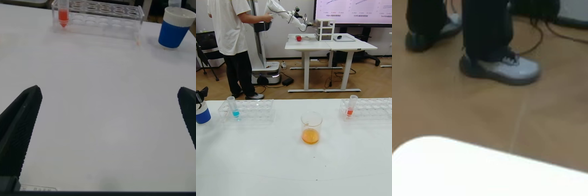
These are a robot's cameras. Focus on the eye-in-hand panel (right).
Prompt: Distance of the spot at [561, 102] from camera < 2 metres?
Response: Yes.

Prompt: Which object, the spot at [576, 82] or the spot at [450, 186], has more distance to the camera? Reply in plain English.
Response: The spot at [576, 82] is the more distant one.

Prompt: What is the distance between the camera and the spot at [406, 114]? Reply in plain English.
Response: The depth is 1.34 metres.

Prompt: What's the distance from my viewpoint to the spot at [473, 113]? Reply in plain English.
Response: The spot at [473, 113] sits about 1.37 metres away.

